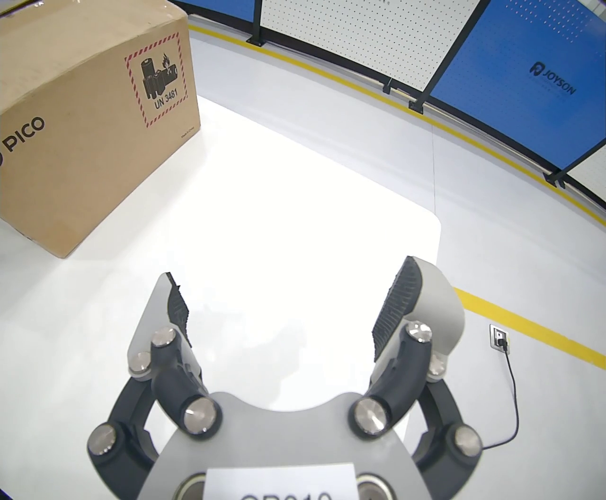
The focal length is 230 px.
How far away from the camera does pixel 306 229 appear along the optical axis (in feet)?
1.151

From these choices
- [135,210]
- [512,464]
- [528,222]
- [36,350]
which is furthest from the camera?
[528,222]

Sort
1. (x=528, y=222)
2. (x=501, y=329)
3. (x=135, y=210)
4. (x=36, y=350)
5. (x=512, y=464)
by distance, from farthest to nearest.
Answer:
1. (x=528, y=222)
2. (x=501, y=329)
3. (x=512, y=464)
4. (x=135, y=210)
5. (x=36, y=350)

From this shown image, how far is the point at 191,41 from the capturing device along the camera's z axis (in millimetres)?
1658

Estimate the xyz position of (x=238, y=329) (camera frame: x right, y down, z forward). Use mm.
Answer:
(-64, 87, 274)

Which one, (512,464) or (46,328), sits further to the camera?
(512,464)

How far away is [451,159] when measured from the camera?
162.5 centimetres

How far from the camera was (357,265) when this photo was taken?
34.1cm

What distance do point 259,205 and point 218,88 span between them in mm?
1589

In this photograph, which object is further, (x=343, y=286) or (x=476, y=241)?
(x=476, y=241)

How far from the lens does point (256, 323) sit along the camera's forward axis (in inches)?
11.06

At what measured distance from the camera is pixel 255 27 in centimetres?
174.7

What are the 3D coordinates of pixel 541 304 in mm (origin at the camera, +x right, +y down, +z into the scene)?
(1419, 260, 1193)

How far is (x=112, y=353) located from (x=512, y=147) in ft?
9.547

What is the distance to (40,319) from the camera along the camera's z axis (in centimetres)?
23.9

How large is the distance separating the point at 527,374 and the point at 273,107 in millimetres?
2007

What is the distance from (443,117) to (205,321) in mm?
2516

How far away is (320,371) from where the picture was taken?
27.2 cm

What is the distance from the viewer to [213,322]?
273 mm

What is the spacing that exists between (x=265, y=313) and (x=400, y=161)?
5.194 ft

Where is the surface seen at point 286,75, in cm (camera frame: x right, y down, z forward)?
(-4.0, -140.9, 168.0)

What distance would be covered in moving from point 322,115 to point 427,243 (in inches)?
58.66

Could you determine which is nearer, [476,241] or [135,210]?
[135,210]
